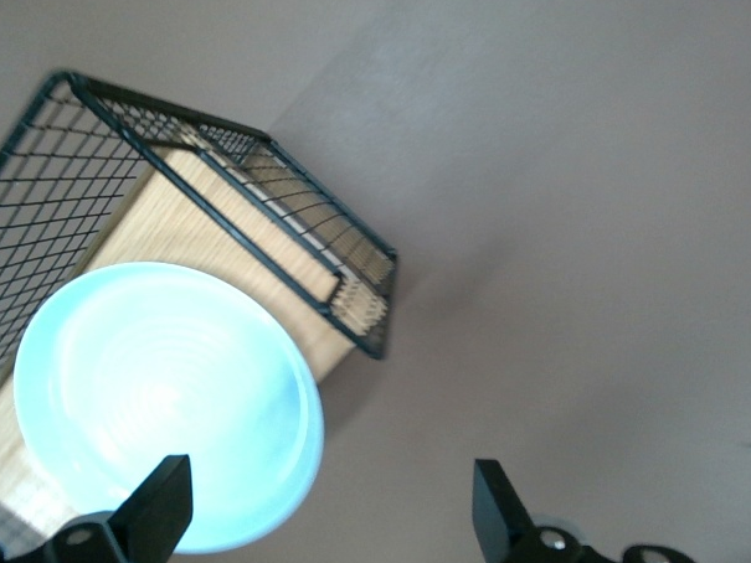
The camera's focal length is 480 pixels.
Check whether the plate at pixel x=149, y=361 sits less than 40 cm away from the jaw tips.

Yes.

